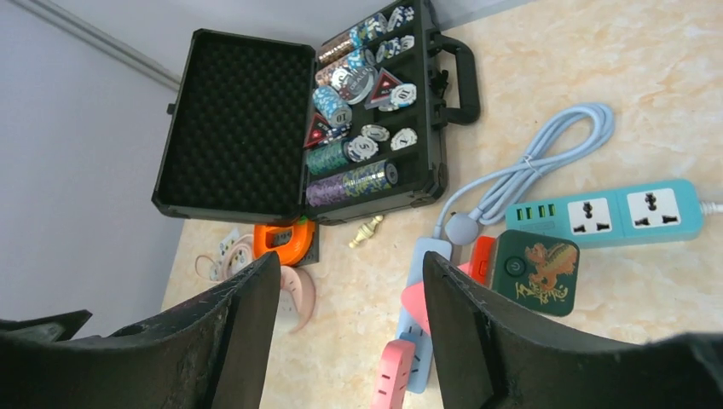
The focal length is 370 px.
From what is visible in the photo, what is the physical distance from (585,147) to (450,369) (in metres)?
0.369

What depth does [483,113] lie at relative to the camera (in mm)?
486

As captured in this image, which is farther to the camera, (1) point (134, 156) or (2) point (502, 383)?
(1) point (134, 156)

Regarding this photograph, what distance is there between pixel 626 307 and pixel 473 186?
0.638ft

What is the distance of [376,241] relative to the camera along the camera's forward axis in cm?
52.6

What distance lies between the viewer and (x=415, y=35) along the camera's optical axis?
0.522m

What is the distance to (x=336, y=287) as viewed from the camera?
544 millimetres

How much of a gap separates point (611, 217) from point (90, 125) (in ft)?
3.000

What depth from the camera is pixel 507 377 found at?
66 mm

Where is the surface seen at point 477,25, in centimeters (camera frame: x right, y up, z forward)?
(17.0, 26.6, 53.5)

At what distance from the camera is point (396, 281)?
489 mm

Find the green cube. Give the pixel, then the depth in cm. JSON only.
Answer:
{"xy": [535, 271], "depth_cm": 26.6}

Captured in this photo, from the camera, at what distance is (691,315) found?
0.313m

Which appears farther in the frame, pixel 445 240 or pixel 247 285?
pixel 445 240

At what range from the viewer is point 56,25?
70.9 centimetres

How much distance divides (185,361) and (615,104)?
0.473 meters

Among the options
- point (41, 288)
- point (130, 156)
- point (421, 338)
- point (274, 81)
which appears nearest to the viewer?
point (421, 338)

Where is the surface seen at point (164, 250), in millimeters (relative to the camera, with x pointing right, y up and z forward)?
(-468, -103, 872)
